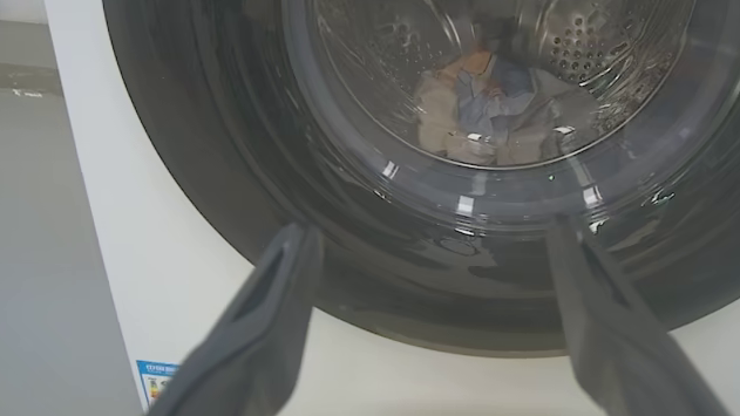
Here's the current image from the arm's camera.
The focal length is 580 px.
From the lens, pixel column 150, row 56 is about 33.4 cm away.
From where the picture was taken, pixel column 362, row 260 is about 40.9 cm away.
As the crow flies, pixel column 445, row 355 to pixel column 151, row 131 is 29.2 cm.
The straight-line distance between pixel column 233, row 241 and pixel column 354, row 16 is 17.1 cm.
